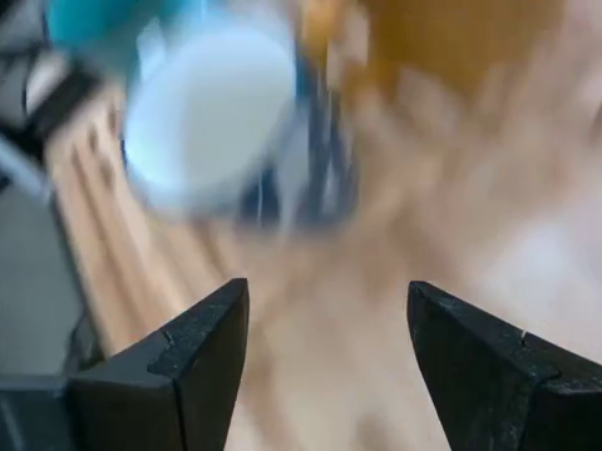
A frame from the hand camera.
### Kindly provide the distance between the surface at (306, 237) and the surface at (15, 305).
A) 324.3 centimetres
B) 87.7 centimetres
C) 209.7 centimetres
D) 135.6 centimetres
C) 209.7 centimetres

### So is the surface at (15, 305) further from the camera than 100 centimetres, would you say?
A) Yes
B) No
A) Yes

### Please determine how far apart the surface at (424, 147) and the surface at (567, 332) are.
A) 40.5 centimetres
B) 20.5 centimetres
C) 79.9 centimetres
B) 20.5 centimetres

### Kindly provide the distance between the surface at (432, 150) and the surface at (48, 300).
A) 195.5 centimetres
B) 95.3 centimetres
A) 195.5 centimetres

